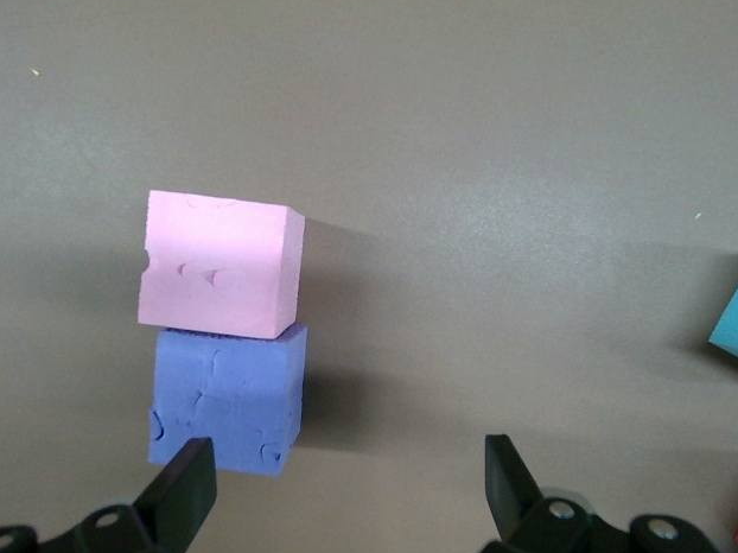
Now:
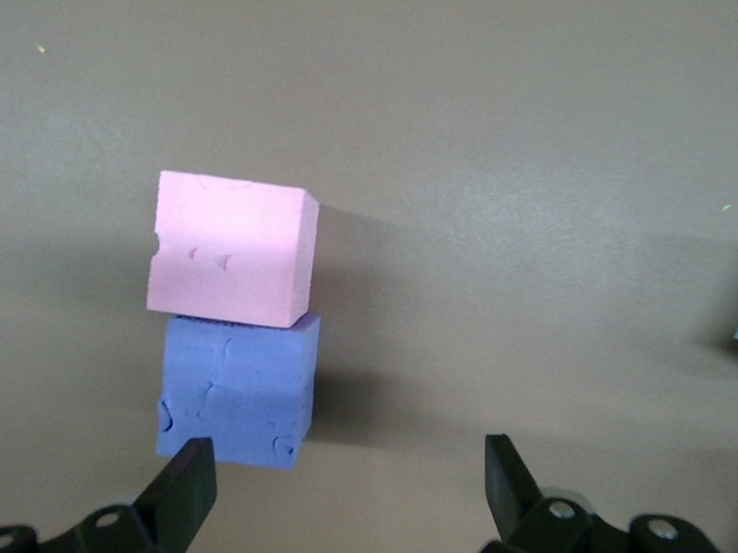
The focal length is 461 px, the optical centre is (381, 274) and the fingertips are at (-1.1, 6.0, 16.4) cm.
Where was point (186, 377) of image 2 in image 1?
[177, 388]
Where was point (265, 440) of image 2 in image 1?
[252, 447]
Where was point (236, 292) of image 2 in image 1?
[223, 305]
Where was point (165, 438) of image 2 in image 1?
[157, 446]
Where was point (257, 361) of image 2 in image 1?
[245, 372]
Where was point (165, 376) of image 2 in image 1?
[156, 387]
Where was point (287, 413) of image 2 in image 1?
[274, 421]
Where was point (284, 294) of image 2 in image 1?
[269, 307]
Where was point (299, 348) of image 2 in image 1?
[285, 358]
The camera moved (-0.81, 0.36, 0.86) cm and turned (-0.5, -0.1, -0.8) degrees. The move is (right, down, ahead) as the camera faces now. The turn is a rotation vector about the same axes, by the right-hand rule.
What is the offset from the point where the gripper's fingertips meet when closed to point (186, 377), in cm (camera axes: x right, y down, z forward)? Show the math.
In image 1: (177, 388)
Lens distortion: small
With the camera's turn undone = (177, 388) rotated by (0.5, 0.1, 0.8) degrees = (177, 381)
Disparity in x = 177 − 186 = -9 px, too small to triangulate
Estimated depth ≈ 19.8 cm
Right of the camera = (x − centre x) × depth / focal length = (186 − 381) × 19.8 / 461 = -8.4 cm
Down from the camera = (y − centre y) × depth / focal length = (377 − 274) × 19.8 / 461 = 4.4 cm
From the fingertips = (right, down, depth) − fingertips = (-8.4, 4.4, 19.8) − (-1.1, 6.0, 16.4) = (-7.3, -1.6, 3.4) cm
Between the fingers? no
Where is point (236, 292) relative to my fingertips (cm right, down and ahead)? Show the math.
In image 1: (223, 305)
Lens distortion: small
With the camera's turn undone = (223, 305) rotated by (0.5, 0.1, 0.8) degrees = (224, 299)
Disparity in x = 224 − 236 = -12 px
Pixels from centre = 224 − 381 = -157 px
Depth = (focal length × move right − pixels from centre × move ahead) / disparity = (461 × (-0.81) − (-157) × 0.86) / (-12) = (-373.41 − (-135.02)) / (-12) = -238.39 / (-12) = 19.9 cm
Right of the camera = (x − centre x) × depth / focal length = (236 − 381) × 19.9 / 461 = -6.3 cm
Down from the camera = (y − centre y) × depth / focal length = (292 − 274) × 19.9 / 461 = 0.8 cm
From the fingertips = (right, down, depth) − fingertips = (-6.3, 0.8, 19.9) − (-1.1, 6.0, 16.4) = (-5.2, -5.2, 3.5) cm
Between the fingers? no
